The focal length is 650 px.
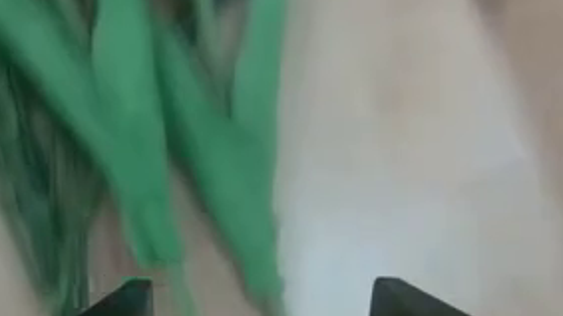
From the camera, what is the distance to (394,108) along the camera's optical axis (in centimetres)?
19.8

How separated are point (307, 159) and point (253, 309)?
45 millimetres

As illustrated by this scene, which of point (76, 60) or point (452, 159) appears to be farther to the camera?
point (452, 159)

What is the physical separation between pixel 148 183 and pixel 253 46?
0.165 ft

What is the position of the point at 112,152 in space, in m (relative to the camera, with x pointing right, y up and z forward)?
(-0.043, 0.001, 0.159)

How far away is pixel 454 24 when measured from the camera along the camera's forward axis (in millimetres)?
212

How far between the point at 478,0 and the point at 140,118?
0.393 feet

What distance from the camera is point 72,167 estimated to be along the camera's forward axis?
166 millimetres

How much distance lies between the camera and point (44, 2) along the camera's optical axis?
6.55 inches

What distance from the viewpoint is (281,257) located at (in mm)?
176

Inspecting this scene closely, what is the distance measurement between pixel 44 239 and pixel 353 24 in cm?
11.2

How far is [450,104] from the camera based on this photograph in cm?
20.2

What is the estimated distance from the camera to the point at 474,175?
19.6 centimetres

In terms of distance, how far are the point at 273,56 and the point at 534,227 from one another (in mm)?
90

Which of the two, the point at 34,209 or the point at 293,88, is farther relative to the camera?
the point at 293,88

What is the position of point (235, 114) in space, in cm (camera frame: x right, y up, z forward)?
(-1.3, 1.1, 17.3)

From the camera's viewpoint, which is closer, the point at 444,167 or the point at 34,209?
the point at 34,209

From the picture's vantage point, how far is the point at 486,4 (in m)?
0.217

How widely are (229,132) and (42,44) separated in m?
0.053

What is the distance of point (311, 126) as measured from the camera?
191 millimetres

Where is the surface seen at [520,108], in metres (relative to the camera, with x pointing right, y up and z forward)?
(0.072, 0.015, 0.207)
